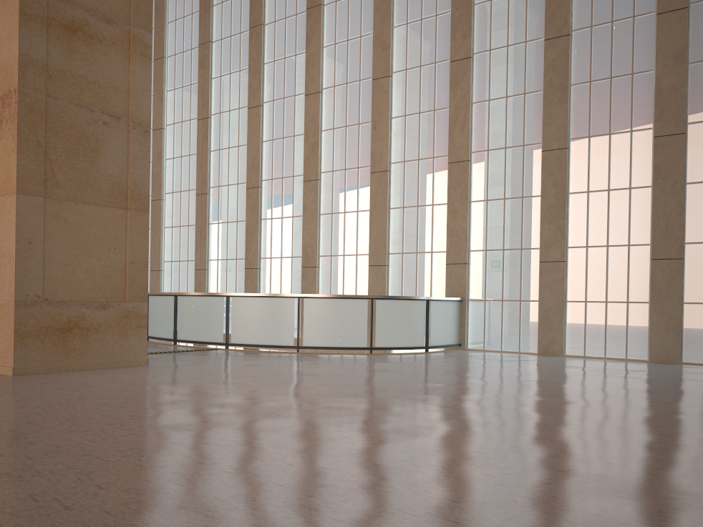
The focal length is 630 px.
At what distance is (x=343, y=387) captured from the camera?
37.0ft

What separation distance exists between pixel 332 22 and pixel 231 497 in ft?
78.5

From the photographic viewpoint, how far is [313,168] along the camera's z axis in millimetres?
25831

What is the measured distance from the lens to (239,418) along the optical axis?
813 centimetres

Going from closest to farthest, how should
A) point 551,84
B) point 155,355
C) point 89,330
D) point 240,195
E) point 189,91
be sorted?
point 89,330 < point 155,355 < point 551,84 < point 240,195 < point 189,91

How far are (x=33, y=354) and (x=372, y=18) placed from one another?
18.0 meters

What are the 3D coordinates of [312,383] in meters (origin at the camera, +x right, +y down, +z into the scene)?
(-0.73, 2.26, 11.79)

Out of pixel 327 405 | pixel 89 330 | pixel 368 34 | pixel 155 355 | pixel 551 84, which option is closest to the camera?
pixel 327 405

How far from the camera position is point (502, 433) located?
7.46 m

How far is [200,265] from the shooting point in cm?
2953

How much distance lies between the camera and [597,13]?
1972cm

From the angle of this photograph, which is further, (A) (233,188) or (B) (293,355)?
(A) (233,188)

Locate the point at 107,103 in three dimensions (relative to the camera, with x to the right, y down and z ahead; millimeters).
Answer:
(-5299, -3462, 14037)

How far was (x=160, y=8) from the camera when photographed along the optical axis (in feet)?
106

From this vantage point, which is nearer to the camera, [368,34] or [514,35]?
[514,35]

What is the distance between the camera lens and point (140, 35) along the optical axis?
582 inches

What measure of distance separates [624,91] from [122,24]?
45.7 ft

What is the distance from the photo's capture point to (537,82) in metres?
20.7

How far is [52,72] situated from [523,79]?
14185mm

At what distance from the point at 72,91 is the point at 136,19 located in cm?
250

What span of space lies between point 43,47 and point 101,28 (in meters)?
1.53

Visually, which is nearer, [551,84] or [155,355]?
[155,355]

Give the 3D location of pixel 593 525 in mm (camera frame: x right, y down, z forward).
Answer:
(1702, 1843, 4325)
